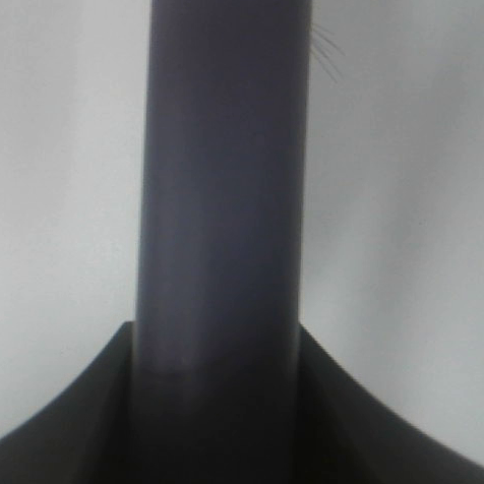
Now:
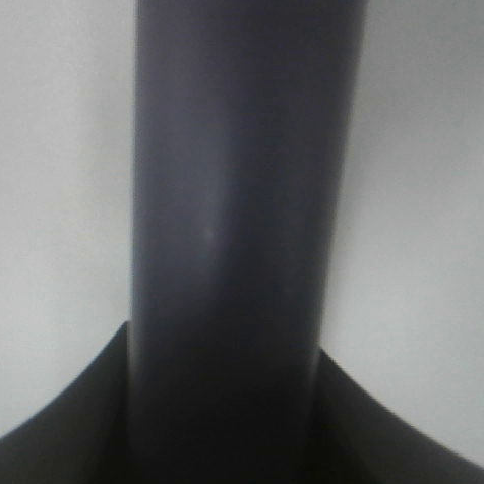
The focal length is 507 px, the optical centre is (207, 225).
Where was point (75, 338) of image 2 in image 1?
[127, 206]
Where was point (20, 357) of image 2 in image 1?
[87, 218]
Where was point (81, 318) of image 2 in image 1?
[134, 191]
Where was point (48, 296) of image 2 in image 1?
[115, 171]
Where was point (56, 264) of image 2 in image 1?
[124, 147]
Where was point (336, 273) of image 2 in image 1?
[310, 173]
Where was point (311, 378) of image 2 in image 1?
on the gripper
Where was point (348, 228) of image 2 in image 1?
[319, 139]
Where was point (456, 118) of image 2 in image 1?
[390, 68]
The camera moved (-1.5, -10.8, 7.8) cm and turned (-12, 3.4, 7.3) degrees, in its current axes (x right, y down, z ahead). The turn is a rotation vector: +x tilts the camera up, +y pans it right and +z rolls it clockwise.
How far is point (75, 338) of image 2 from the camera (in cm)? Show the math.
Same point in image 1: (127, 206)
Lens distortion: small
With the camera's turn undone = (127, 206) rotated by (12, -3.4, -7.3) degrees = (84, 110)
Parallax in y = 110 - 338 = -228 px
Pixels from centre = 110 - 225 = -115 px
Depth = (focal length * move down - pixels from centre * move ahead) / parallax = (507 * (-10.8) - (-115) * 7.8) / (-228) = (-5475.6 - (-897)) / (-228) = -4578.6 / (-228) = 20.1 cm
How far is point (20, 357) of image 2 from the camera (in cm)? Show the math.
Same point in image 1: (87, 218)
Lens distortion: small
With the camera's turn undone = (87, 218) rotated by (12, -3.4, -7.3) degrees = (45, 127)
Parallax in y = 127 - 357 = -230 px
Pixels from centre = 127 - 225 = -98 px
Depth = (focal length * move down - pixels from centre * move ahead) / parallax = (507 * (-10.8) - (-98) * 7.8) / (-230) = (-5475.6 - (-764.4)) / (-230) = -4711.2 / (-230) = 20.5 cm
